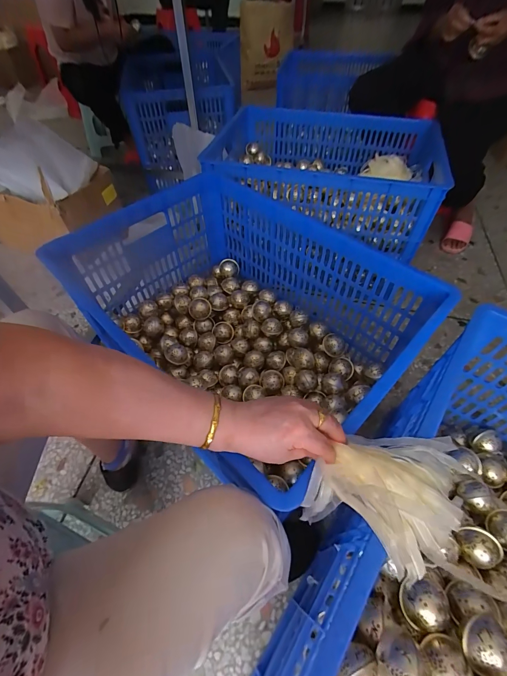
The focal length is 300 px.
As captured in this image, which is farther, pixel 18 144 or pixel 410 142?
pixel 18 144

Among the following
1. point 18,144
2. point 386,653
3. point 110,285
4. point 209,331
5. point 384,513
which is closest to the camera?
point 384,513

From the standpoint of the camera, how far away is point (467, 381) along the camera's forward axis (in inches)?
23.11

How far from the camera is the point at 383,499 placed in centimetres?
31.2

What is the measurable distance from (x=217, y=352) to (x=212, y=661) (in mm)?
606

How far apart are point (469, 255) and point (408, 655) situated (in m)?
1.28

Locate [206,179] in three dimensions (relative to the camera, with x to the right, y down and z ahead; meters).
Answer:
(-0.121, -0.407, 0.775)

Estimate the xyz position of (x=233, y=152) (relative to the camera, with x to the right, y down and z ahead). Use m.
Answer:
(-0.078, -0.733, 1.188)

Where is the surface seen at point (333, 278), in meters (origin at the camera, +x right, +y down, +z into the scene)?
(0.183, -0.136, 0.694)

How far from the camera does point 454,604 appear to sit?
417 millimetres

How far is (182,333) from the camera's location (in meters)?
0.87

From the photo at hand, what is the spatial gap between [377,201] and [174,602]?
0.89 metres

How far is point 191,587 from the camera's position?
0.26 metres

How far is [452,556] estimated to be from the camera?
0.45 m

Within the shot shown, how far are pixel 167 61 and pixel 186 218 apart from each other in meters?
1.41

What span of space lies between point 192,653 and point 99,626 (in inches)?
3.17

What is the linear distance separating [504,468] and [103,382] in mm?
735

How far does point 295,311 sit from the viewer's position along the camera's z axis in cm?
82.3

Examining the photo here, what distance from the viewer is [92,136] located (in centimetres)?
196.4

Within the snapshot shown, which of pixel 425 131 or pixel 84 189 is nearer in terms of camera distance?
pixel 425 131

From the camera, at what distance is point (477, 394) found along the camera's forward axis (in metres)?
0.60

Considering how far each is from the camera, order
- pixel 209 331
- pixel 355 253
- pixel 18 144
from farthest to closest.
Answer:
1. pixel 18 144
2. pixel 209 331
3. pixel 355 253

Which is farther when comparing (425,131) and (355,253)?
(425,131)
